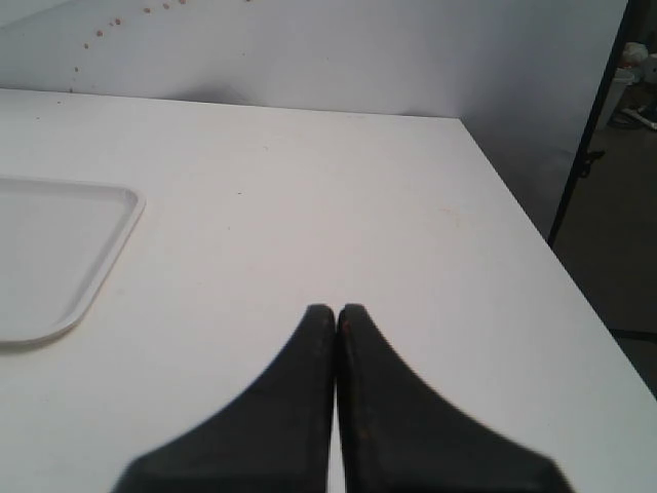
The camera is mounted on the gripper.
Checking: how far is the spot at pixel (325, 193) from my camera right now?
52.7 centimeters.
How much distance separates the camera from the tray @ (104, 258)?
That's 40.4 centimeters.
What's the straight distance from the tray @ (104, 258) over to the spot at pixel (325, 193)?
Looks like 22.2 centimeters.
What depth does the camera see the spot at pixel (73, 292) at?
Close to 36.7 centimeters.
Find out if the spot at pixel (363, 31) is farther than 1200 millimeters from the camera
No
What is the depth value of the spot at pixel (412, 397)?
It's roughly 7.6 centimeters from the lens.
